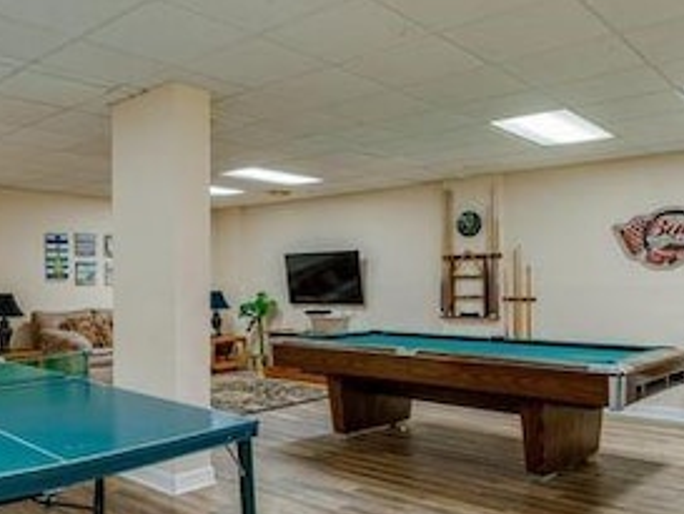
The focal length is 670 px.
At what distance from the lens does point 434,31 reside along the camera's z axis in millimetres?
3521

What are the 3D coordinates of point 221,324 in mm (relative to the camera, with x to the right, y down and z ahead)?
(-1990, 1096, 10483)

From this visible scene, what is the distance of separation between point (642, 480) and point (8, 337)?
22.1 ft

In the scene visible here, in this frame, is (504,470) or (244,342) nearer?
(504,470)

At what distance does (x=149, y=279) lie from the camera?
13.7 feet

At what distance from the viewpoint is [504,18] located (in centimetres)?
342

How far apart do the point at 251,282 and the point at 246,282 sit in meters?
0.12

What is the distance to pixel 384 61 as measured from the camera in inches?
155

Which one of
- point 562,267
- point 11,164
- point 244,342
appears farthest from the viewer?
point 244,342

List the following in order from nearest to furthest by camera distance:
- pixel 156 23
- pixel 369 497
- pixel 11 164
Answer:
pixel 156 23 < pixel 369 497 < pixel 11 164

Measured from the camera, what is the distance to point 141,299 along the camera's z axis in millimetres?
4219

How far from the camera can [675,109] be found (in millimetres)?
5305

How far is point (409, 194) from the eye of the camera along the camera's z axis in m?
8.87

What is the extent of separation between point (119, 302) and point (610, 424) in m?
4.67

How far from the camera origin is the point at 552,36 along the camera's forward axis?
12.1ft

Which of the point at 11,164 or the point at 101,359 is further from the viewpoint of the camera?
the point at 101,359

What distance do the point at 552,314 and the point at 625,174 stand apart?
5.18 ft

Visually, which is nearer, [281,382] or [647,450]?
[647,450]

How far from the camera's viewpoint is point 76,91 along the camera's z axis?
13.4 feet

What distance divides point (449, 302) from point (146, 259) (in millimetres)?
4829

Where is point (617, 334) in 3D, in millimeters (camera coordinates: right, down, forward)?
(2652, 800, 7247)

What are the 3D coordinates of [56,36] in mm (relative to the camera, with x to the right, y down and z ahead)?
(-1445, -1106, 3193)

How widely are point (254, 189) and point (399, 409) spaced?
12.6 ft
